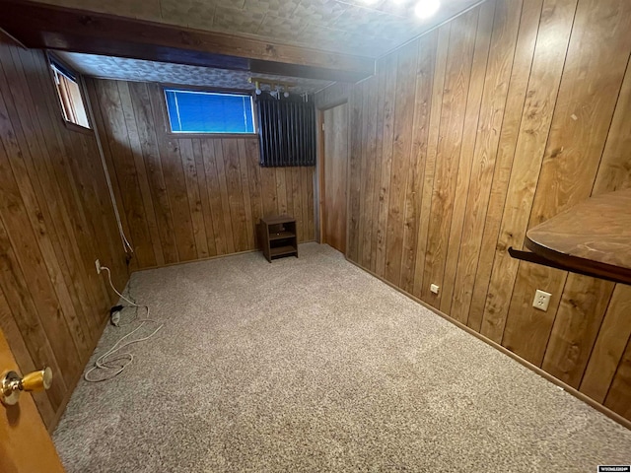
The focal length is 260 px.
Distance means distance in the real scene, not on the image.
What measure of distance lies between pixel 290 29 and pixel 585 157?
1880 millimetres

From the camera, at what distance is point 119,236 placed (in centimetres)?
281

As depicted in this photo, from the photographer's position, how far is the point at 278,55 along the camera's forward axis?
6.33 ft

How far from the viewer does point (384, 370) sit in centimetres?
157

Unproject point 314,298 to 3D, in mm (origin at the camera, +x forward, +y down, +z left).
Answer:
(2402, 580, 14)

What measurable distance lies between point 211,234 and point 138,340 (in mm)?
1716

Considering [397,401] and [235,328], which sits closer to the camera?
[397,401]

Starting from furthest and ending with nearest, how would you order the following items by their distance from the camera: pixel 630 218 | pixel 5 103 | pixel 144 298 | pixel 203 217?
pixel 203 217
pixel 144 298
pixel 5 103
pixel 630 218

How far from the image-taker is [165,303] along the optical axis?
238cm

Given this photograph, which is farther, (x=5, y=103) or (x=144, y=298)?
(x=144, y=298)

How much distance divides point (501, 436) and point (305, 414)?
93 cm

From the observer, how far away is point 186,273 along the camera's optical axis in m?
3.02

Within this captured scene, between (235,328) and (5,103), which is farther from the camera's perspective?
(235,328)

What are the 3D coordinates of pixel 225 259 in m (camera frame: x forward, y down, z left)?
(3.43, 0.31, 1.21)

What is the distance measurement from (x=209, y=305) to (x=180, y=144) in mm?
1961

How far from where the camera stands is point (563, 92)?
1.26 metres

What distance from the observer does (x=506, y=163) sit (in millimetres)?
1522

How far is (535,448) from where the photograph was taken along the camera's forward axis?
1.13 meters

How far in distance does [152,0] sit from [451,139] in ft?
6.56

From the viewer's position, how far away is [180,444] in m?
1.18

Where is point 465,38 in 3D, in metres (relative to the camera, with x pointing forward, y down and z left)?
(1.62, -1.26, -0.96)

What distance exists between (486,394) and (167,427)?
167cm

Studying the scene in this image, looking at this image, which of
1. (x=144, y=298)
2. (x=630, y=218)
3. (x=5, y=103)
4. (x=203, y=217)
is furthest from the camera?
(x=203, y=217)
